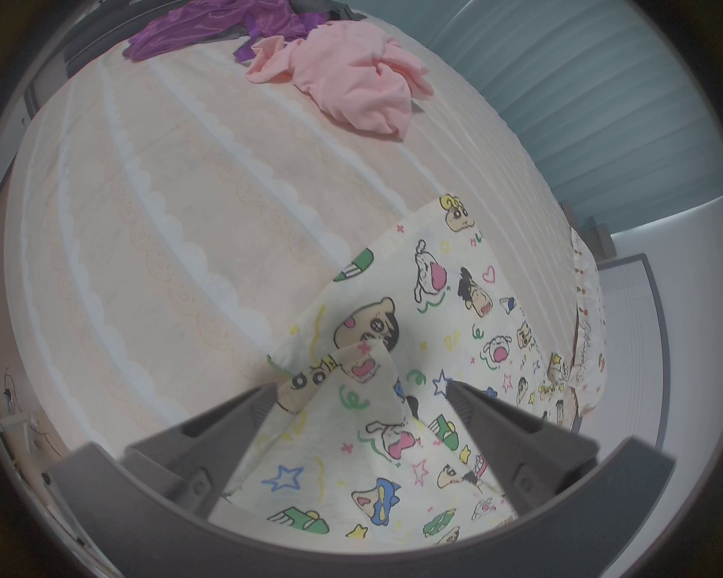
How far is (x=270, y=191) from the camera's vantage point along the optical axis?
0.127 m

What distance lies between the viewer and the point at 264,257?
118 millimetres

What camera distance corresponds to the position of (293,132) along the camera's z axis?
143 mm

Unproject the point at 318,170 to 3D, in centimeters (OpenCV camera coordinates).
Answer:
(-3.6, -9.9, 14.5)

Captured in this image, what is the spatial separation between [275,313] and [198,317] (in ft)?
0.157

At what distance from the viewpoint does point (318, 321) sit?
12.3cm

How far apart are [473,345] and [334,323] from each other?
5.82 inches

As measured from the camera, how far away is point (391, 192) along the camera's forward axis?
17.1cm

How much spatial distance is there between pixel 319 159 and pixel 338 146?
0.029 meters

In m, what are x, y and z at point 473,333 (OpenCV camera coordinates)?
(0.117, 0.046, 0.182)

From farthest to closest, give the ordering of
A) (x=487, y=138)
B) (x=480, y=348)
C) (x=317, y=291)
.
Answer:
(x=487, y=138)
(x=480, y=348)
(x=317, y=291)

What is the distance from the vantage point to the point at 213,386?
0.300ft

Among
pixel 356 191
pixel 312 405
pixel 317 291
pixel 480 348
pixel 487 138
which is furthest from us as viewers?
pixel 487 138

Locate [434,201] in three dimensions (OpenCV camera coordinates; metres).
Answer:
(0.075, -0.088, 0.181)

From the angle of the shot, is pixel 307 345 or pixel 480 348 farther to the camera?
pixel 480 348

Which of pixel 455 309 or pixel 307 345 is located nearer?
pixel 307 345

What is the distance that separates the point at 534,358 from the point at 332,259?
34.1cm

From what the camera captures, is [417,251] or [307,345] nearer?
[307,345]

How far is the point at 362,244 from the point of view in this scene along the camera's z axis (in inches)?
5.84

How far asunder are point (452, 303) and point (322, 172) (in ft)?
0.537

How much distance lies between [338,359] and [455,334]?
0.115 meters

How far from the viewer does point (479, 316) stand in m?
0.188

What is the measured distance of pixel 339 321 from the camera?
128 mm
